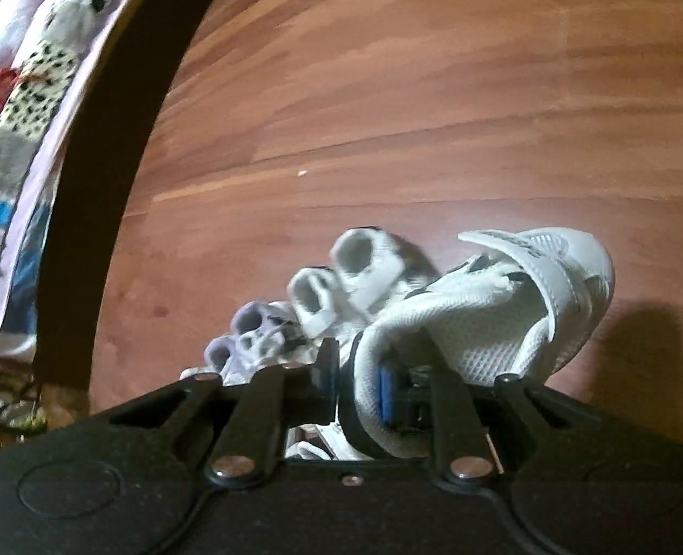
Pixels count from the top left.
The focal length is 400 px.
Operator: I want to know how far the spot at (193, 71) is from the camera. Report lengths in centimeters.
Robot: 101.6cm
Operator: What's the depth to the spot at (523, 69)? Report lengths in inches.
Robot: 14.7in
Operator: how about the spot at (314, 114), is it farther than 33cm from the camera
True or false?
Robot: true
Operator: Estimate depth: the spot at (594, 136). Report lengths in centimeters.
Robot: 31.2cm
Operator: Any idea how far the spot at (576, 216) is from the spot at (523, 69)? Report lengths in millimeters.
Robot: 189mm
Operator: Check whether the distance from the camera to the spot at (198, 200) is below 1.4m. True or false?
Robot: true
